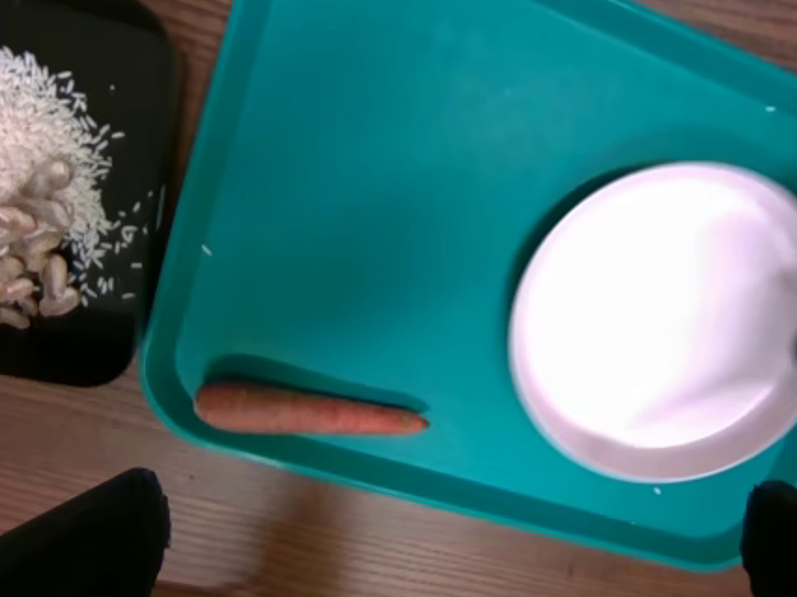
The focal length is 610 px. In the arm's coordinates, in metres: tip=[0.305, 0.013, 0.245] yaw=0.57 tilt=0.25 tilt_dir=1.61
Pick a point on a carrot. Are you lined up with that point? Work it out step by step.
Carrot: at (237, 407)
Going straight down, the gripper lands at: (398, 241)
Gap right in the image ~ -0.089 m
Gap up in the image ~ -0.087 m
Image right, in the arm's axes = (cos(yaw), sin(yaw)) = (cos(0.57), sin(0.57)) = (0.842, 0.540)
Image up, in the arm's axes = (-sin(yaw), cos(yaw)) = (-0.540, 0.842)
Move = gap right * image right + gap up * image up = -0.089 * (0.842, 0.540) + (-0.087) * (-0.540, 0.842) = (-0.028, -0.121) m
New position = tip + move = (0.305, 0.013) + (-0.028, -0.121) = (0.277, -0.108) m
Length of the move = sqrt((-0.028)**2 + (-0.121)**2) = 0.124 m
Lined up (within 0.02 m)? 0.124 >= 0.02, so no
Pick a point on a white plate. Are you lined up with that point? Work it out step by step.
White plate: at (682, 278)
Going straight down, the gripper lands at: (398, 241)
Gap right in the image ~ 0.167 m
Gap up in the image ~ -0.024 m
Image right, in the arm's axes = (cos(yaw), sin(yaw)) = (cos(0.57), sin(0.57)) = (0.842, 0.540)
Image up, in the arm's axes = (-sin(yaw), cos(yaw)) = (-0.540, 0.842)
Move = gap right * image right + gap up * image up = 0.167 * (0.842, 0.540) + (-0.024) * (-0.540, 0.842) = (0.154, 0.070) m
New position = tip + move = (0.305, 0.013) + (0.154, 0.070) = (0.459, 0.083) m
Length of the move = sqrt(0.154**2 + 0.070**2) = 0.169 m
Lined up (within 0.02 m)? 0.169 >= 0.02, so no
